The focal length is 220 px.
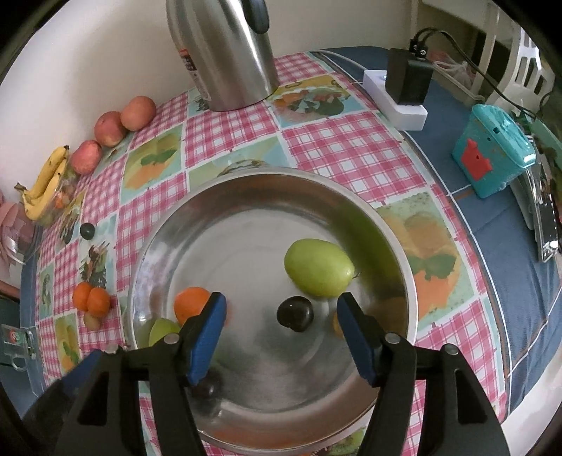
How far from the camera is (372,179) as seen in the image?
19.1 centimetres

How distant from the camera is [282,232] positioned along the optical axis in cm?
18.6

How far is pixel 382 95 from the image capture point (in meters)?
0.203

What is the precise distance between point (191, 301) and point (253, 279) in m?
0.056

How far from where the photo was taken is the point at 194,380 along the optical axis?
6.2cm

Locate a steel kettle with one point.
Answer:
(224, 52)

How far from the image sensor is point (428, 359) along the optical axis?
0.200 feet

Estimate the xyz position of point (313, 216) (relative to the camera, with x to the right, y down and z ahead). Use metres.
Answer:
(0.028, -0.021, 0.181)

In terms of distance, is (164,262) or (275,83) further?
(275,83)

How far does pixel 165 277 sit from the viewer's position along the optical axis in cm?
18.5

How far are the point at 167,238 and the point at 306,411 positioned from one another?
0.633ft

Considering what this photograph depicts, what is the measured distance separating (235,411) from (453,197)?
293mm

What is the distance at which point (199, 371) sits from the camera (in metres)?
0.068

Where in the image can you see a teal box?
[492, 154]

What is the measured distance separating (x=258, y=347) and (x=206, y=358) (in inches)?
3.52

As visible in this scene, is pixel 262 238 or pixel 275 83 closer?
pixel 262 238

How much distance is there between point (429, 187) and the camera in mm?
177

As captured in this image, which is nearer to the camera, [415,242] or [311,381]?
[311,381]

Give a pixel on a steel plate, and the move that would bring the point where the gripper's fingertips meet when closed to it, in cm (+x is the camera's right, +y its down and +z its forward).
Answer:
[175, 253], offset (-10.2, -2.5, 6.1)

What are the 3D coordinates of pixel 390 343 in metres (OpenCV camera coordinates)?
(0.042, 0.039, 0.069)
